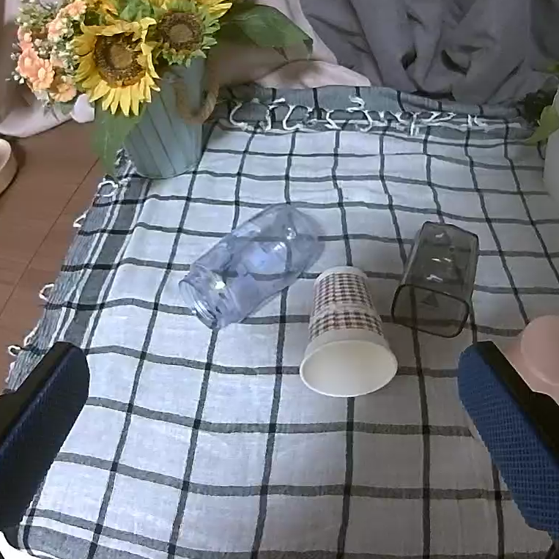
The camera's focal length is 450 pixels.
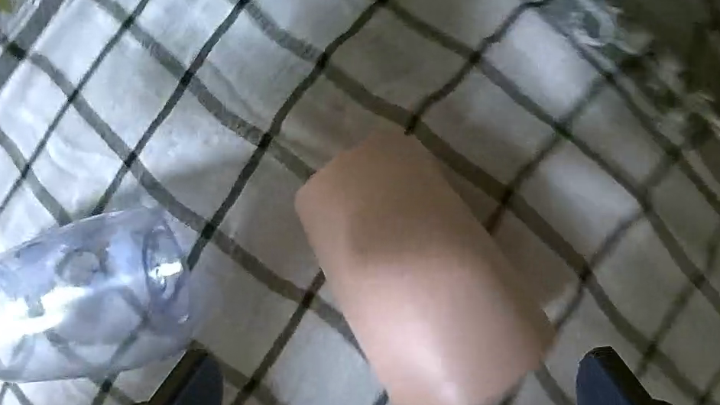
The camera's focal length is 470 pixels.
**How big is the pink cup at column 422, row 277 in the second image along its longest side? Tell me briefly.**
Around 11.6 cm, longest side.

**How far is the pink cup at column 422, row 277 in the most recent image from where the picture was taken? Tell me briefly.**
Estimated at 17.6 cm.

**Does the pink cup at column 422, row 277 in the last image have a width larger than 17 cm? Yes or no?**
No.

